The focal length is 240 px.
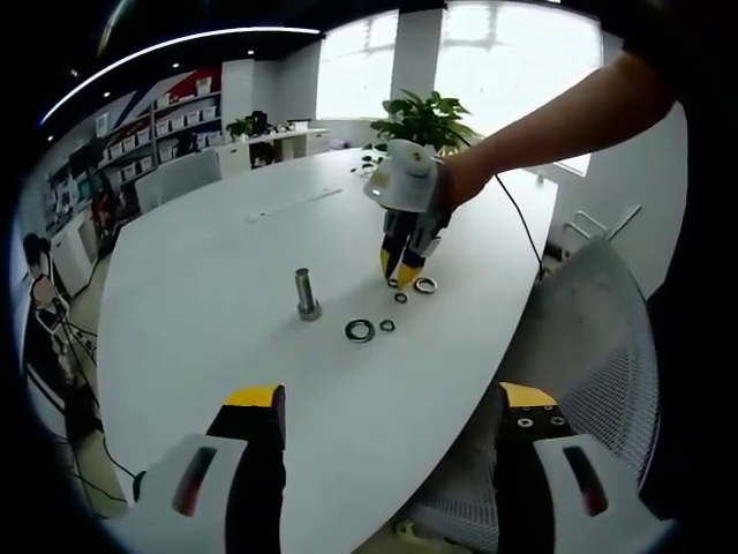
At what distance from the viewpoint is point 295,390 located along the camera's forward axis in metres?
0.218

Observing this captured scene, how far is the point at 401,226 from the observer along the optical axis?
0.322m

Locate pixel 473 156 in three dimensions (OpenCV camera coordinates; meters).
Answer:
(0.111, -0.153, 0.251)

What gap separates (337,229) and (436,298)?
0.259 meters

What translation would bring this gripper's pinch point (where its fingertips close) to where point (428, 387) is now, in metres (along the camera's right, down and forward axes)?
(0.045, 0.049, 0.118)

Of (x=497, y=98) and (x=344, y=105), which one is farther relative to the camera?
(x=344, y=105)

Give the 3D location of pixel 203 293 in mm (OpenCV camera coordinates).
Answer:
(-281, 16, 311)

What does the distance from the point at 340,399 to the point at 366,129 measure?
3.390m

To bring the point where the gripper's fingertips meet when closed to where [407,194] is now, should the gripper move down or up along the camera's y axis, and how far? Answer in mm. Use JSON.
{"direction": "up", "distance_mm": 147}

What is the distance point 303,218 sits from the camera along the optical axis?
0.521m

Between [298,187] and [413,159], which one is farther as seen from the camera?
[298,187]

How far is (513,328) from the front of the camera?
302mm

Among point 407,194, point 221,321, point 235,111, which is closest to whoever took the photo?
point 407,194

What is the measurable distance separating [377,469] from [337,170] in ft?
3.136

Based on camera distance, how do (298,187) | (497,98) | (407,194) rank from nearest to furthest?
(407,194), (298,187), (497,98)

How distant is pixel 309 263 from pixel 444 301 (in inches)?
8.68

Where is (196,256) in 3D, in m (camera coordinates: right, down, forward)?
(-0.373, -0.053, 0.388)

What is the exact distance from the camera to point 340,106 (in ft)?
9.357

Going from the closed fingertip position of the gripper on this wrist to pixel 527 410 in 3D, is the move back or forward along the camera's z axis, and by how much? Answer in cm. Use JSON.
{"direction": "back", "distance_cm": 3.7}

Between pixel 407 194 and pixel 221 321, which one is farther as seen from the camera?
pixel 221 321

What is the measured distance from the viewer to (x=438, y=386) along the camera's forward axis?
23.5 centimetres

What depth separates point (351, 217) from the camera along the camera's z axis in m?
0.539

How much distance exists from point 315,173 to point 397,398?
85.7cm

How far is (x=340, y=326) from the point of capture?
0.958 ft

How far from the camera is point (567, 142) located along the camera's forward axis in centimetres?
20.1

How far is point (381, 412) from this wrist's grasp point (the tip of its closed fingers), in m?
0.114

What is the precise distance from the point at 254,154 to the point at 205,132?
58.17 inches
